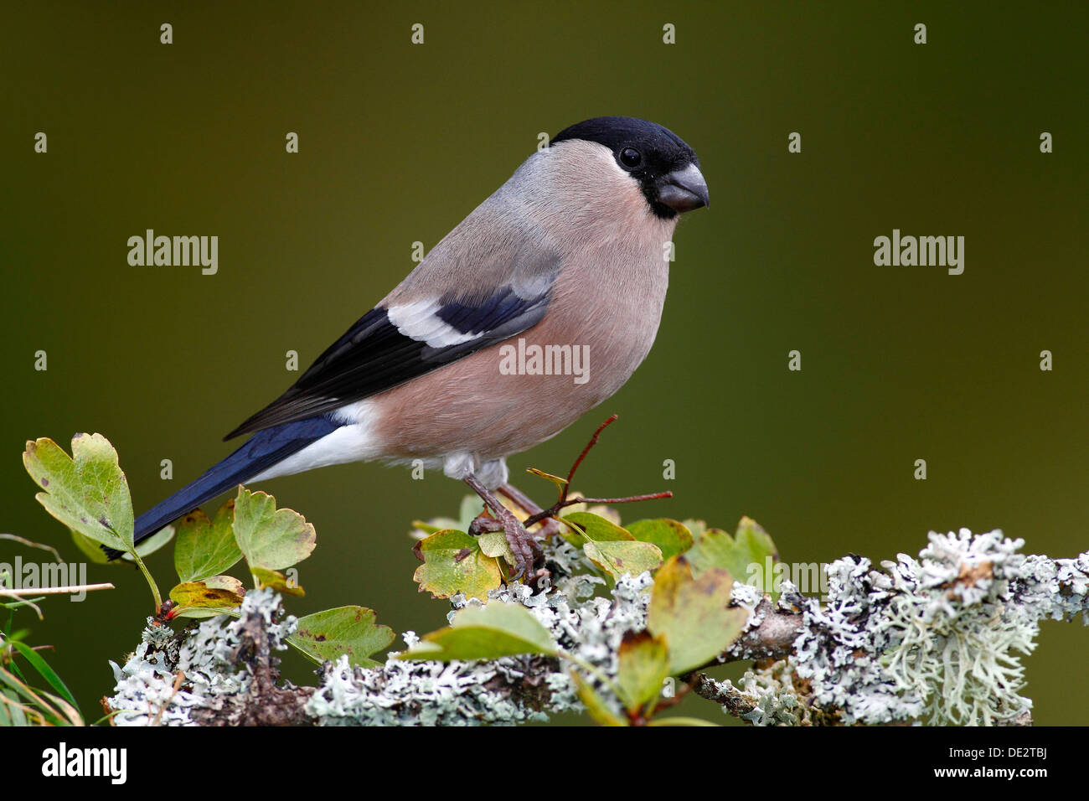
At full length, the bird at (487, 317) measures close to 0.147m.
